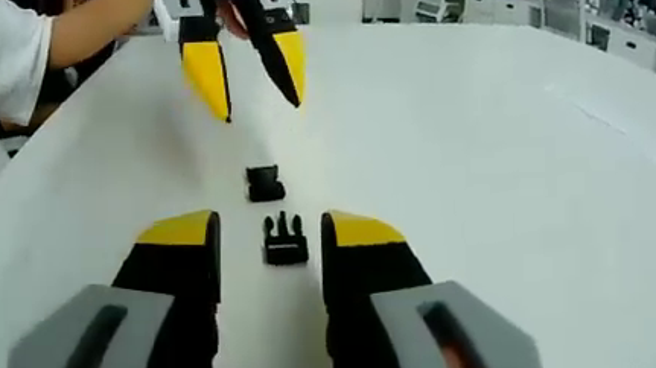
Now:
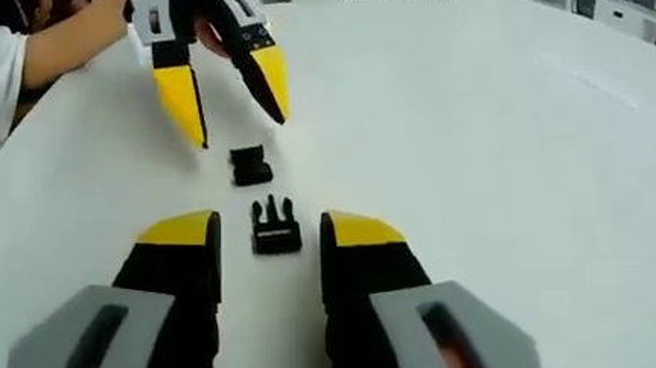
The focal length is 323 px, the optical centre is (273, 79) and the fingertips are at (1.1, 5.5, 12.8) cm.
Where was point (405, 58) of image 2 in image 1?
[417, 86]
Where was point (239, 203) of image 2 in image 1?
[252, 217]
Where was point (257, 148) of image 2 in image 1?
[272, 167]
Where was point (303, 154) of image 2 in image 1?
[313, 163]
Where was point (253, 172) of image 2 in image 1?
[267, 190]
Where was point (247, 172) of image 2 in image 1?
[261, 189]
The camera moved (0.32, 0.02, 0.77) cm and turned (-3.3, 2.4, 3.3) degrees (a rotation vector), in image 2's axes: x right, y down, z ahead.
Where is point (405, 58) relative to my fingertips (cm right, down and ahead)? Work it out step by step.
In image 1: (417, 86)
Lens distortion: small
Corrected for the turn = (417, 86) rotated by (3.3, -2.4, -3.3) degrees = (401, 60)
Parallax in x = 401 - 405 = -4 px, too small to triangulate
Depth by eye ~ 33.0 cm
Right of the camera ~ 14.4 cm
Down from the camera ~ -2.3 cm
From the fingertips = (right, down, depth) - fingertips = (14.4, -2.3, 33.0) - (1.1, 5.5, 12.8) = (13.3, -7.8, 20.2) cm
Would the fingertips close on that exact spot? no
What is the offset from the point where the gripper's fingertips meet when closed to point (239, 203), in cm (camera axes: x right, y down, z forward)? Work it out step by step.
In image 1: (252, 217)
Lens distortion: small
Corrected for the turn = (252, 217) rotated by (3.3, -2.4, -3.3) degrees = (246, 197)
Parallax in x = 246 - 239 = 7 px, too small to triangulate
Depth by eye ~ 15.4 cm
Right of the camera ~ -1.7 cm
Down from the camera ~ 6.3 cm
From the fingertips = (right, down, depth) - fingertips = (-1.7, 6.3, 15.4) - (1.1, 5.5, 12.8) = (-2.8, 0.8, 2.6) cm
Would the fingertips close on that exact spot? no
